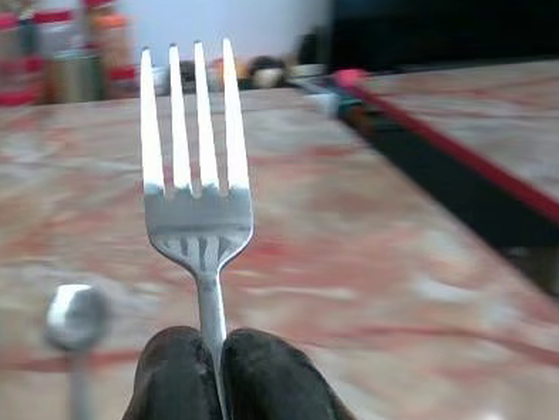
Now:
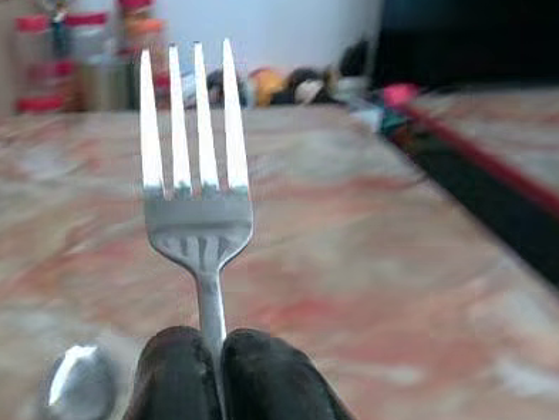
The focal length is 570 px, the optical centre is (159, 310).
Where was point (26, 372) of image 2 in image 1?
[29, 308]
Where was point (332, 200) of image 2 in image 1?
[283, 166]
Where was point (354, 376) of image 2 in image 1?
[299, 296]
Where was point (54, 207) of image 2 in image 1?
[38, 184]
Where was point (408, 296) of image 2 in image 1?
[346, 237]
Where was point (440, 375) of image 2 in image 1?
[368, 291]
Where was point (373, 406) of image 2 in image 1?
[313, 316]
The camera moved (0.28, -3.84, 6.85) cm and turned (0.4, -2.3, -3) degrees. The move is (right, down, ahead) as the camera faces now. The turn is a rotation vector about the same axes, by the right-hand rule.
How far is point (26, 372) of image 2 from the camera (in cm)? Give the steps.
In image 1: (29, 308)
Lens distortion: small
Corrected for the turn = (29, 308) rotated by (-0.4, 2.3, 3) degrees = (53, 306)
Parallax in y = 306 - 372 = -66 px
Pixels from centre = 306 - 310 = -4 px
Depth = (focal length × move down - pixels from centre × move ahead) / parallax = (570 × (-3.84) - (-4) × 6.85) / (-66) = (-2188.8 - (-27.4)) / (-66) = -2161.4 / (-66) = 32.7 cm
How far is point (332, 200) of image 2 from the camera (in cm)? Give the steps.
In image 1: (283, 166)
Lens distortion: small
Corrected for the turn = (283, 166) rotated by (-0.4, 2.3, 3) degrees = (314, 176)
Parallax in y = 176 - 200 = -24 px
Pixels from centre = 176 - 310 = -134 px
Depth = (focal length × move down - pixels from centre × move ahead) / parallax = (570 × (-3.84) - (-134) × 6.85) / (-24) = (-2188.8 - (-917.9)) / (-24) = -1270.9 / (-24) = 53.0 cm
